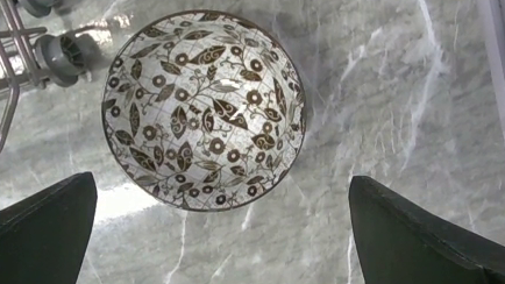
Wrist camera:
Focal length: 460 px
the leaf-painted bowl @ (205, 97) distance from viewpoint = 30.8 centimeters.
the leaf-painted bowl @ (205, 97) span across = 11.6 centimeters.
